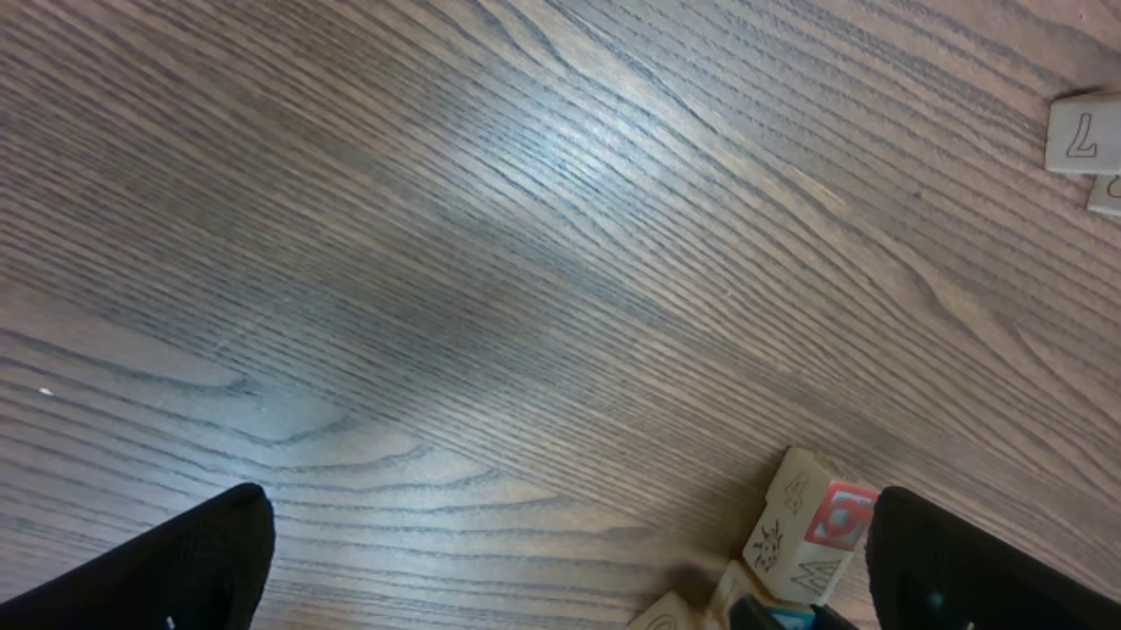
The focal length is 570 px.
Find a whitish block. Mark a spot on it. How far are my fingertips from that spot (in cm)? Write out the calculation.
Where the fingertips would meet: at (557, 517), depth: about 9.5 cm
Whitish block: at (1083, 128), depth: about 22.9 cm
Forward = object depth - fingertip depth = 22.9 - 9.5 = 13.4 cm
Right of the fingertips: about 21.3 cm
Down from the fingertips: about -11.0 cm
Straight-line distance = sqrt(forward^2 + right^2 + down^2) = sqrt(13.4^2 + 21.3^2 + (-11.0)^2) = 27.5 cm
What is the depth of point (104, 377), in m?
0.192
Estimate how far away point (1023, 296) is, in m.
0.267
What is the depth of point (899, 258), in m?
0.246
